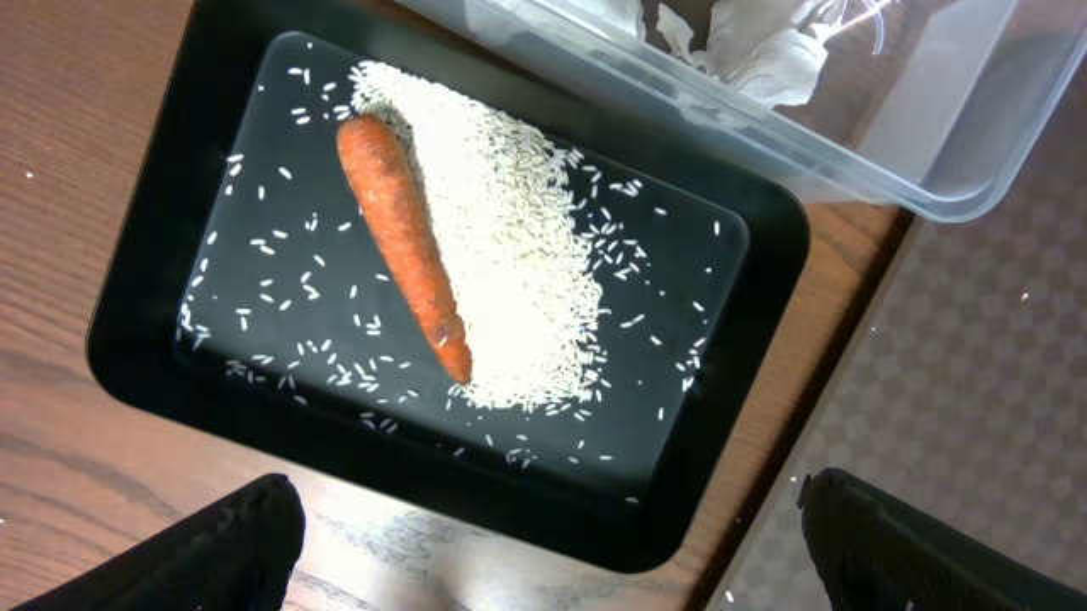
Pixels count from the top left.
the carrot at pixel [371, 151] longest dimension: 0.127 m
width of the carrot at pixel [371, 151] in scene: 0.024 m
the carrot at pixel [371, 151] depth from viewpoint: 0.235 m
